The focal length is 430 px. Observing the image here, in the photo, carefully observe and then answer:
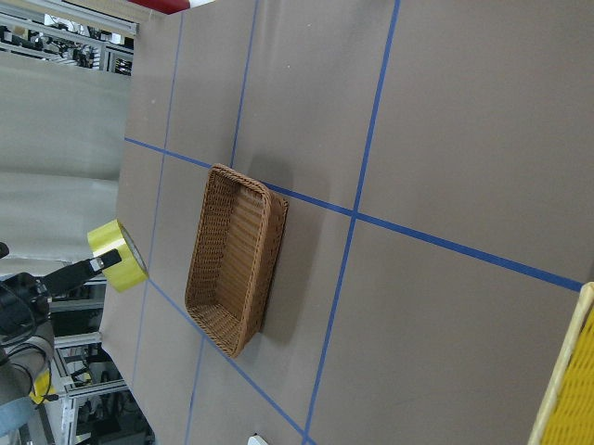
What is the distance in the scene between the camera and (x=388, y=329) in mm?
611

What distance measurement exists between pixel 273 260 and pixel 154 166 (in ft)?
2.31

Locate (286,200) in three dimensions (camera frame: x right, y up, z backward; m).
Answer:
(-0.020, 0.038, -0.804)

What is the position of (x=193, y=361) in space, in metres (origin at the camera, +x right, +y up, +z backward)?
(-0.261, -0.353, -1.078)

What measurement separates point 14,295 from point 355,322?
0.49 meters

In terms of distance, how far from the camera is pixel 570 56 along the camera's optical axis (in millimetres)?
438

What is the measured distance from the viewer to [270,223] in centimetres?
75.1

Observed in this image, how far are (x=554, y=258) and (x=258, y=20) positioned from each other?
0.73 meters

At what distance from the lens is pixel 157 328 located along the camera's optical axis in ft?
4.16

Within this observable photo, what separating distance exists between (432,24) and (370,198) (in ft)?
0.82

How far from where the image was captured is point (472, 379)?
1.674 feet

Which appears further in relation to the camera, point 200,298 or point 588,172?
point 200,298

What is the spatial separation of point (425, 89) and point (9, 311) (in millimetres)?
657

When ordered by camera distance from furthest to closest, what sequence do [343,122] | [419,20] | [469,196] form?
1. [343,122]
2. [419,20]
3. [469,196]

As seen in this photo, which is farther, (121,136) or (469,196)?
(121,136)

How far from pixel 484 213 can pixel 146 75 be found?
1259 millimetres

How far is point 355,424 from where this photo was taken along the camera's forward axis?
0.65 meters

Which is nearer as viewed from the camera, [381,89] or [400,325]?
[400,325]

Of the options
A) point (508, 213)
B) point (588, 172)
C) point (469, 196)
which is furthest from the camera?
point (469, 196)

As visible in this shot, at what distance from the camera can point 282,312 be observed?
0.80 m

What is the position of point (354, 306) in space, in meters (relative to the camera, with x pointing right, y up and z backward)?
(0.088, -0.132, -0.663)

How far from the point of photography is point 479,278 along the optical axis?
1.665ft

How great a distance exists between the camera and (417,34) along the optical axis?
58.7 cm
